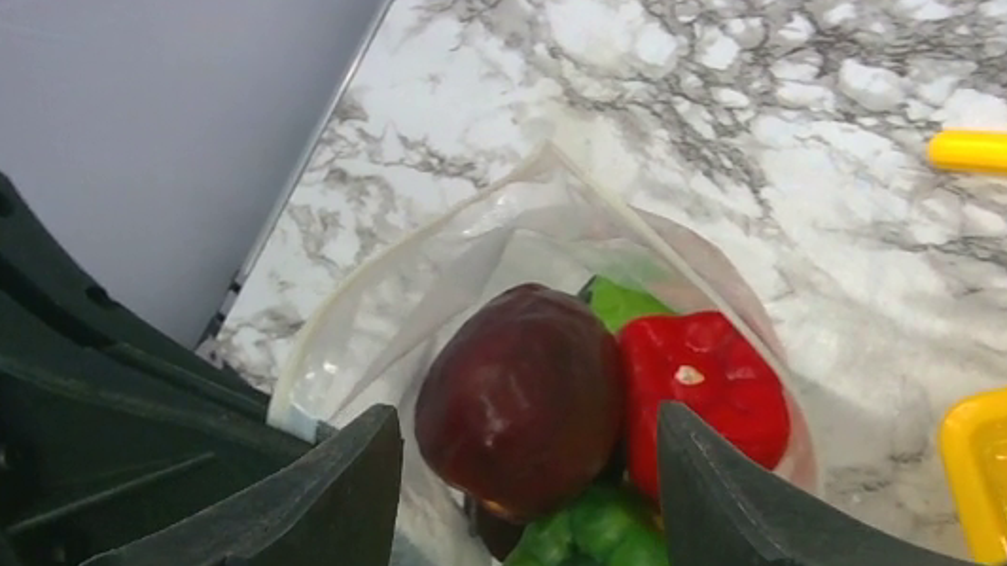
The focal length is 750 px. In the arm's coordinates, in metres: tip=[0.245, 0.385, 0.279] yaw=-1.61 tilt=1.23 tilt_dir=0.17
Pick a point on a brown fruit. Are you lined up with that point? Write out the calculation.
Brown fruit: pixel (519, 404)
Going straight down, the gripper lands at: (805, 497)
Error right in the image ≈ -0.058 m
Error up in the image ≈ 0.024 m
Image right, in the arm's axes = (cos(yaw), sin(yaw)) = (cos(-1.61), sin(-1.61)) = (-0.039, -0.999)
Image up, in the arm's axes = (-sin(yaw), cos(yaw)) = (0.999, -0.039)
Move = error right × image right + error up × image up = -0.058 × (-0.039, -0.999) + 0.024 × (0.999, -0.039) = (0.026, 0.057) m
New position = tip + move = (0.245, 0.385) + (0.026, 0.057) = (0.271, 0.442) m
Length of the move = √(0.026² + 0.057²) = 0.063 m
Lined up (within 0.02 m)? 0.063 ≥ 0.02, so no
